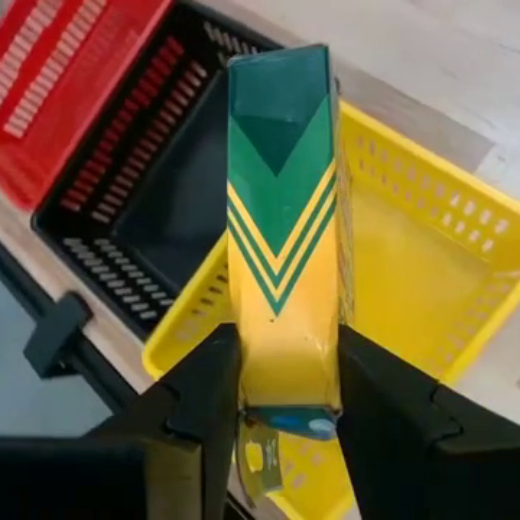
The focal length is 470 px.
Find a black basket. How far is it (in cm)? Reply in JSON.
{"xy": [130, 214], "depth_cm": 30.9}
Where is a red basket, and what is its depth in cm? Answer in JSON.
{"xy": [62, 48], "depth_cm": 32.9}
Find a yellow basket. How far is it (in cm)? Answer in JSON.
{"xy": [455, 247], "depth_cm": 23.1}
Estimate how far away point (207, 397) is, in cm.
7.0
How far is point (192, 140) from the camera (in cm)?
29.8
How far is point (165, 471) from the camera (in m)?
0.045
